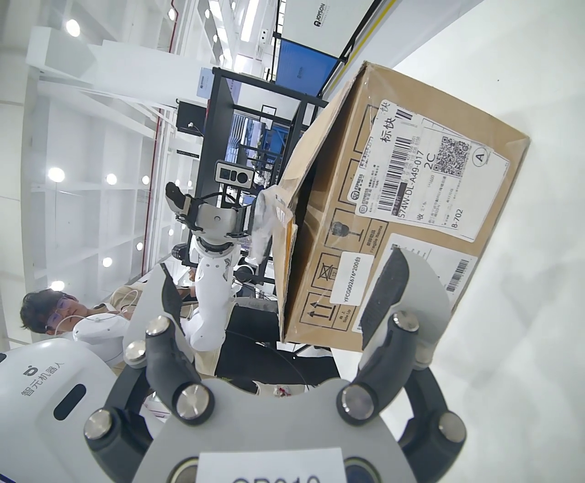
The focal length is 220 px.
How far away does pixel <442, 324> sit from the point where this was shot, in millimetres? 74 mm from the camera.
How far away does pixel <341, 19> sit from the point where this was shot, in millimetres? 2355 mm from the camera.
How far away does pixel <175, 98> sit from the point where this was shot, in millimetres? 3494 mm from the camera.
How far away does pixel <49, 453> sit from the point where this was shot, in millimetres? 286 mm from the camera.
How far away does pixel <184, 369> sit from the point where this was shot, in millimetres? 69 mm from the camera.
